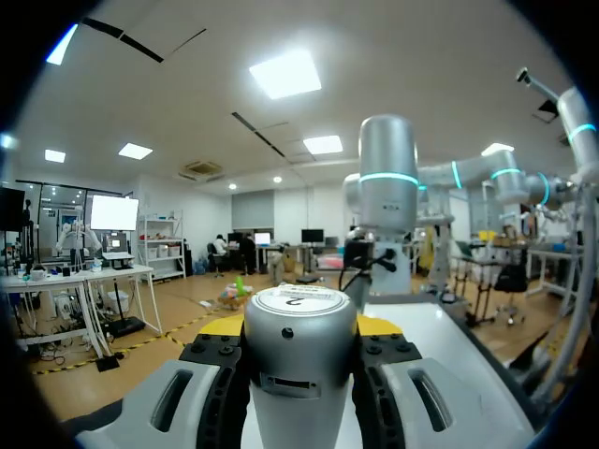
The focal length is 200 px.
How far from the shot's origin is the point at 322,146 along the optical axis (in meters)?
3.294

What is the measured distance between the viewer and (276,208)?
573.8cm

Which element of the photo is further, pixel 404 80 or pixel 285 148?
pixel 285 148

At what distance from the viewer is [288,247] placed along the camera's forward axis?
16.717ft

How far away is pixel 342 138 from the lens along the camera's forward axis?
10.028 ft

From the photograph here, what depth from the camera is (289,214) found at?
5.660 metres

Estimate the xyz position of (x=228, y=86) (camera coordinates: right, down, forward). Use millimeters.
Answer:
(-818, -1577, 1615)

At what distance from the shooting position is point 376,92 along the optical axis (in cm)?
178.2

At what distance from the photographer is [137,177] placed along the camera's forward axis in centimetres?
338.1

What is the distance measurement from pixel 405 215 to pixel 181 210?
5456 millimetres

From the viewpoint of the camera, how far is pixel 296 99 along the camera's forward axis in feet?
6.599

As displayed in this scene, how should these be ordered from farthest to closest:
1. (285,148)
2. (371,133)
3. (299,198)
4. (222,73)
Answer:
1. (299,198)
2. (285,148)
3. (222,73)
4. (371,133)

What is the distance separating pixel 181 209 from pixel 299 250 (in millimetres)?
3421

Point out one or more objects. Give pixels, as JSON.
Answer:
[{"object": "silver inspection probe", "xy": [301, 304]}]

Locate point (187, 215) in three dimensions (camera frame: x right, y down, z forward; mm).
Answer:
(-3213, -438, 4794)

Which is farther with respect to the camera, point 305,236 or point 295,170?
point 305,236

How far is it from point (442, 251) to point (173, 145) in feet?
14.042

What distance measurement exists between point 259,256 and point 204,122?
13.489 feet
